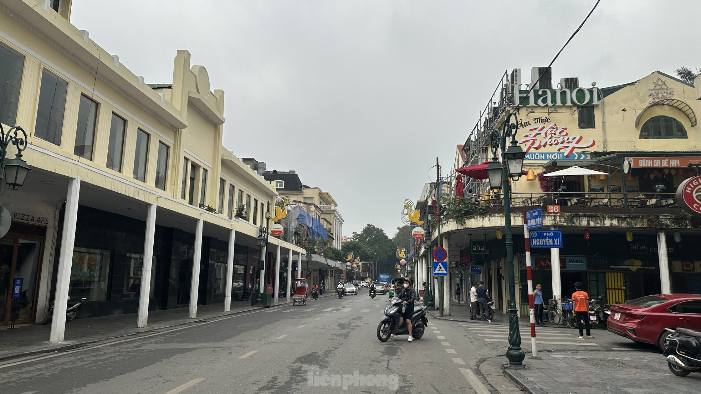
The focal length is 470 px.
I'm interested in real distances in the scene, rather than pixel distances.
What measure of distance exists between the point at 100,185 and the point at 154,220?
168 inches

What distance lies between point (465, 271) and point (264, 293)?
2008 centimetres

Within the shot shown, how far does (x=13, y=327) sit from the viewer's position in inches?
571

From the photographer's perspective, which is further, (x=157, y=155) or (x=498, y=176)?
(x=157, y=155)

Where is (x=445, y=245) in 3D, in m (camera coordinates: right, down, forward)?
(5.17, 2.63, 25.55)

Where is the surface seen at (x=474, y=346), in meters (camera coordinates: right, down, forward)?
(3.38, 4.08, 12.82)

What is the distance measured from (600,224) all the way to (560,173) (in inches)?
113

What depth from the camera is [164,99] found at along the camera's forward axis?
20.2 m

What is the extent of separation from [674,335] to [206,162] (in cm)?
2308

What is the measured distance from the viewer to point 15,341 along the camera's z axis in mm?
11898

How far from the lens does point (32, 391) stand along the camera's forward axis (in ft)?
22.4

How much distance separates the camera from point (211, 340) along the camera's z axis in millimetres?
12805

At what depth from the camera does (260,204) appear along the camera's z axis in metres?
38.4

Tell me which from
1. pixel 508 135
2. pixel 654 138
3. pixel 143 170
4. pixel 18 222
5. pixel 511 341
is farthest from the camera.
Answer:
pixel 654 138

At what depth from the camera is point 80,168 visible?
1290 cm

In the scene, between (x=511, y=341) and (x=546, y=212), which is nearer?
(x=511, y=341)

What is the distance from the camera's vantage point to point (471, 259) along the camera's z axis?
103ft

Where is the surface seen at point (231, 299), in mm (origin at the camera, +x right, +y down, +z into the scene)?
(-9127, 7868, 36031)

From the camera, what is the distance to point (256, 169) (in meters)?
77.1

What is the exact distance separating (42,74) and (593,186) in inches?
993

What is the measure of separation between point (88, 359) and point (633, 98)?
28890 mm

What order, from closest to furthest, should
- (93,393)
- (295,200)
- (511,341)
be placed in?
(93,393) → (511,341) → (295,200)

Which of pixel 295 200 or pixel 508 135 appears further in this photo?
pixel 295 200
